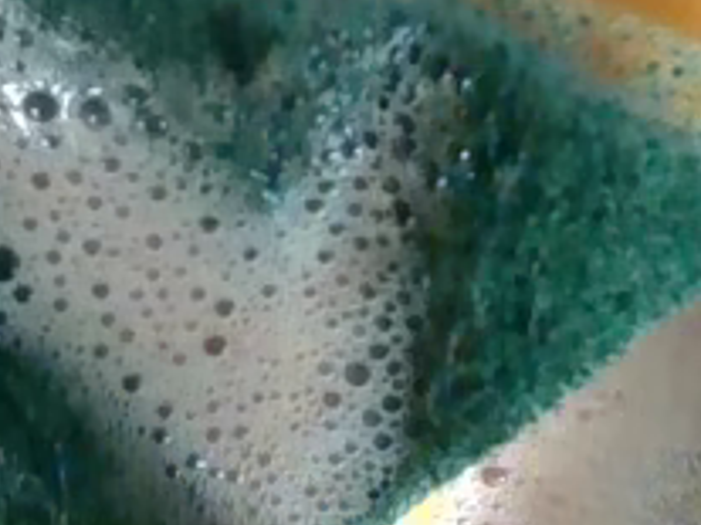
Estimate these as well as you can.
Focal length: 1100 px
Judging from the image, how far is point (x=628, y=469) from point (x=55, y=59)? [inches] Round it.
3 inches

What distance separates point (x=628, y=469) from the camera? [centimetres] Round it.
12 centimetres

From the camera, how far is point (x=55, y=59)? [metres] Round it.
0.08 metres

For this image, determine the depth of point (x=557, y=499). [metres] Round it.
0.12 metres

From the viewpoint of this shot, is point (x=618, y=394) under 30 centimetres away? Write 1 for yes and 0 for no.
1

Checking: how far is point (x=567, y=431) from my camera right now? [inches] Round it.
4 inches

